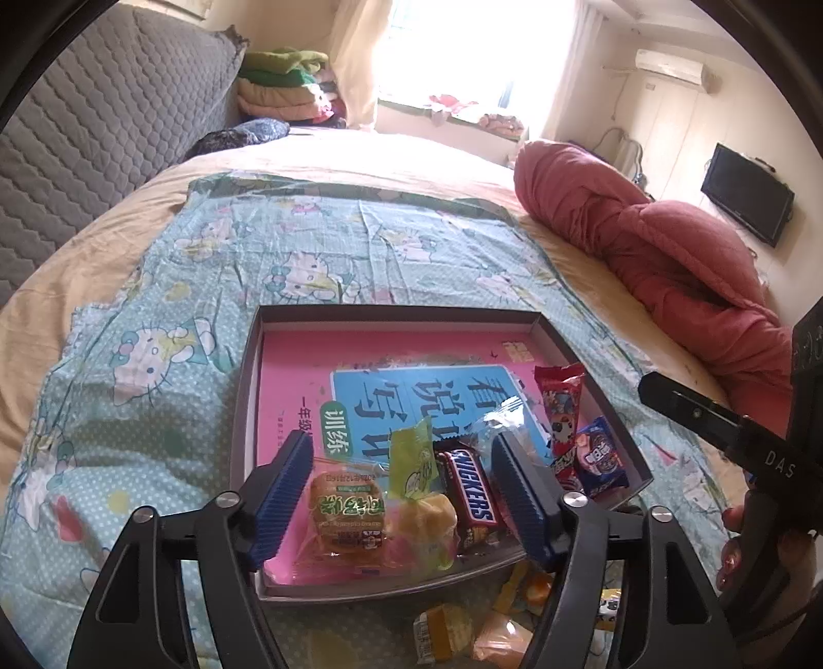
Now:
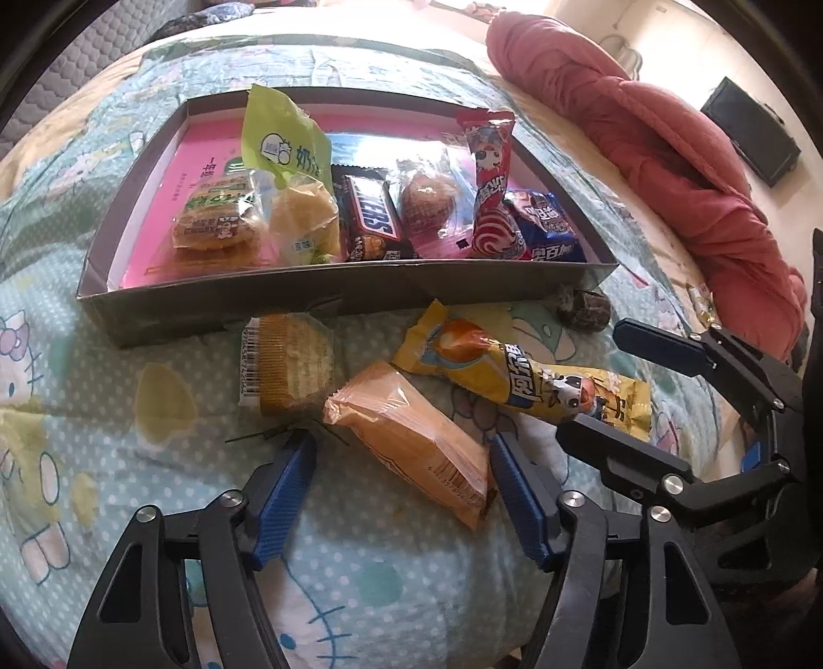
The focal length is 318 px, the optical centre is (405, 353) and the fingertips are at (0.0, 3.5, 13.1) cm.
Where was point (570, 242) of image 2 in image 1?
[618, 474]
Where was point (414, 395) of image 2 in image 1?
[520, 629]
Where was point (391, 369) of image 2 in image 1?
[498, 615]
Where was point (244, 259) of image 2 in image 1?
[383, 555]
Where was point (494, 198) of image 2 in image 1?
[566, 471]
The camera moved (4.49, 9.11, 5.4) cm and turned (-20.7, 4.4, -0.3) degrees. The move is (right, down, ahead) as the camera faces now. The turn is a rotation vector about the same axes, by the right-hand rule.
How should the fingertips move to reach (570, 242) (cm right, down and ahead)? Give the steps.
Same point in image 1: (618, 474)
Lens distortion: too large to triangulate
Estimated depth ~ 17.8 cm
Right of the camera ~ 10.8 cm
Down from the camera ~ -7.2 cm
From the fingertips = (right, down, depth) - fingertips = (10.8, -7.2, 17.8) - (0.0, 3.5, 13.1) = (10.8, -10.7, 4.7) cm
Between the fingers? no
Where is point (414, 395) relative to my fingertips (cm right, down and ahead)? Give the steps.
Same point in image 1: (520, 629)
Lens distortion: too large to triangulate
Estimated depth ~ 11.5 cm
Right of the camera = (x - centre x) * depth / focal length = (414 - 405) * 11.5 / 318 = 0.3 cm
Down from the camera = (y - centre y) * depth / focal length = (395 - 353) * 11.5 / 318 = 1.5 cm
From the fingertips = (right, down, depth) - fingertips = (0.3, 1.5, 11.5) - (0.0, 3.5, 13.1) = (0.3, -2.0, -1.6) cm
Between the fingers? no
